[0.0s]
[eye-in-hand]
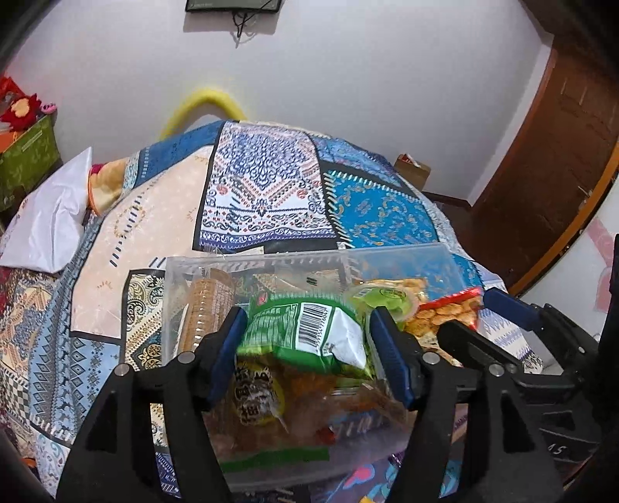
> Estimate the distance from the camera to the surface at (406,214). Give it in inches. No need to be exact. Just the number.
15
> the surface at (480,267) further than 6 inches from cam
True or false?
True.
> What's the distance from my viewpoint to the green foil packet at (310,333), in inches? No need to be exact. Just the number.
4
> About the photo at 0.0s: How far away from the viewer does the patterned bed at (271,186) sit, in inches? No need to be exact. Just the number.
13
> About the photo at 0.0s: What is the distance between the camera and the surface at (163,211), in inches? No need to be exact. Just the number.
10
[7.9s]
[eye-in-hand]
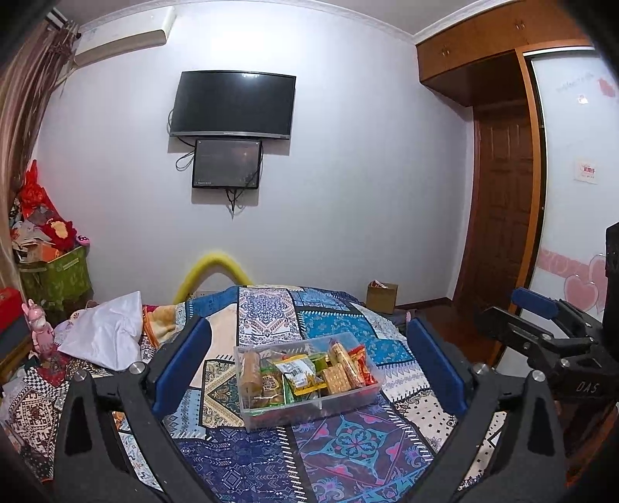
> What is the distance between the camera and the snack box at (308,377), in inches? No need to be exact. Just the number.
14
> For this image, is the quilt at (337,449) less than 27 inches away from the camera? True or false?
True.
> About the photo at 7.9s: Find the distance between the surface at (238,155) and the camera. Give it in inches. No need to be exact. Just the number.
49
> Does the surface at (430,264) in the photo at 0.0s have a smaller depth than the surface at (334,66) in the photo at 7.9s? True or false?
True.
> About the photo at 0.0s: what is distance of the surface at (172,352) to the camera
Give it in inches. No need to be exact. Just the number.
5
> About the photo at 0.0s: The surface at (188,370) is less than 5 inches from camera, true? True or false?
True.
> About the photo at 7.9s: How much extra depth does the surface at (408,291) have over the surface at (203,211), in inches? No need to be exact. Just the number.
25
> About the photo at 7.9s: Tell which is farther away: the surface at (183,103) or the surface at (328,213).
surface at (328,213)
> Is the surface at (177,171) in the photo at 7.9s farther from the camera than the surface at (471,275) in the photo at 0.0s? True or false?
True.
